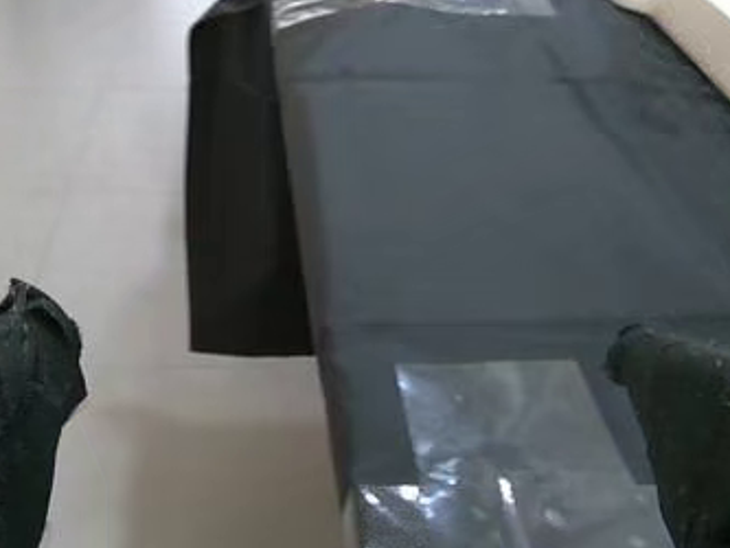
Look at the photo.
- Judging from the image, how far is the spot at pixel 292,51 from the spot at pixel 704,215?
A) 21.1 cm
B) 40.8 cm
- A)
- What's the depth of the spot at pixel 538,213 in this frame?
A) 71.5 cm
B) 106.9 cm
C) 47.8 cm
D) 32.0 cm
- D)
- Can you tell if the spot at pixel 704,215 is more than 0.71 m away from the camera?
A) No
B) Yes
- A)
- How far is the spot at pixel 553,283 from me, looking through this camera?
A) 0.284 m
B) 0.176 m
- A)
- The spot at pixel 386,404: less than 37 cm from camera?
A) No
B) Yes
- B)
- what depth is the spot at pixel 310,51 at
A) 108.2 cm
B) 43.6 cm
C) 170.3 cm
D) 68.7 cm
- B)
